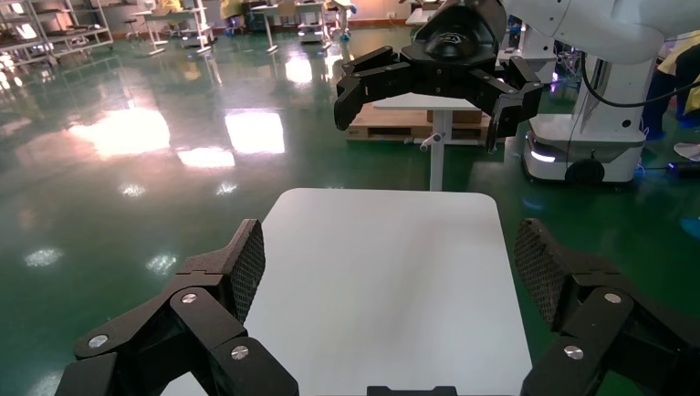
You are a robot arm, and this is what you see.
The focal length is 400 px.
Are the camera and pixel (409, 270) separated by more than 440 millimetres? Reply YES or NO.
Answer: YES.
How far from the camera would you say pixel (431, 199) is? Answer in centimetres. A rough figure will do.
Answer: About 102 centimetres.
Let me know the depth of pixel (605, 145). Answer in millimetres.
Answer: About 2137 millimetres.
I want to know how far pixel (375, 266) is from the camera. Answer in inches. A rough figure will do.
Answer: About 31 inches.
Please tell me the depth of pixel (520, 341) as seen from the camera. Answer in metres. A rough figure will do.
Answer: About 0.65 metres.
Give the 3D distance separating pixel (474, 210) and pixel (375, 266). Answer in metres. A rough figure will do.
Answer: About 0.33 metres.
